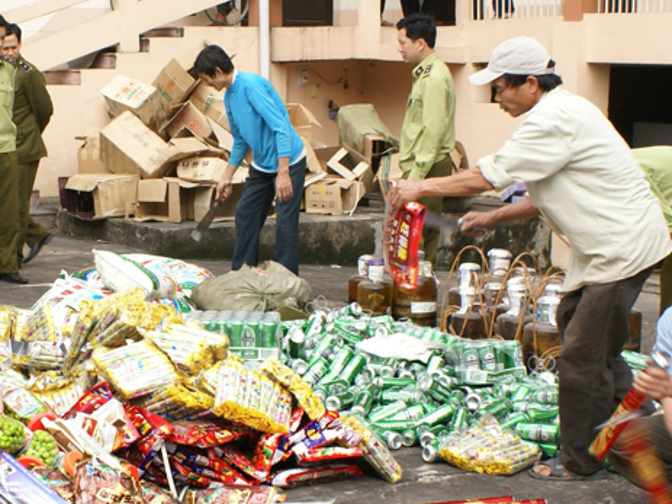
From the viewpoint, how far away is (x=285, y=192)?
7748 mm

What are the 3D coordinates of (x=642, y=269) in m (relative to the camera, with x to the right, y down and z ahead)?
(1.29, 0.08, 4.78)

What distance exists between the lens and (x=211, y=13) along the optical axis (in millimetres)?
15301

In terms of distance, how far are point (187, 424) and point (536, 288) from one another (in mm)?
2767

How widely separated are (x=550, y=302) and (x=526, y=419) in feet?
4.49

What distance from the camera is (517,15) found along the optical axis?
13.4 m

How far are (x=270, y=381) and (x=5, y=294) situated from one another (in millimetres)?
3991

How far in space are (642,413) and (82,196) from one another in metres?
8.12

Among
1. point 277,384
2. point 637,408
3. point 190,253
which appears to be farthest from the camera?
point 190,253

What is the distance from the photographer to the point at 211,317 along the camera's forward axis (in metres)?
6.26

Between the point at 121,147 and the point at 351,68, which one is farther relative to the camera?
the point at 351,68

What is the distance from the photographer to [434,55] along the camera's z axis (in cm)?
797

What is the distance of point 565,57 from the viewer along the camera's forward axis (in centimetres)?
1263

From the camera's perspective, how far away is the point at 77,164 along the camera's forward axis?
42.9 ft

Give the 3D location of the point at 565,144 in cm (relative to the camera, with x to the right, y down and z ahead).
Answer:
(93, -43, 459)

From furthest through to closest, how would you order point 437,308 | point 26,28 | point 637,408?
point 26,28
point 437,308
point 637,408

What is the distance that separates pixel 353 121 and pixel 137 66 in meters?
2.74

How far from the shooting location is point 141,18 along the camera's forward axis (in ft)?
44.7

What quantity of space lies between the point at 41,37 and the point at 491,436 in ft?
32.0

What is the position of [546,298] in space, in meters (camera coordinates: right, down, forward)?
(1.24, 0.28, 6.65)

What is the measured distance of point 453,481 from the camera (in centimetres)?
490

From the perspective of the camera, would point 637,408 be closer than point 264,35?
Yes

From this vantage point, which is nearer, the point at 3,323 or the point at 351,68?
the point at 3,323
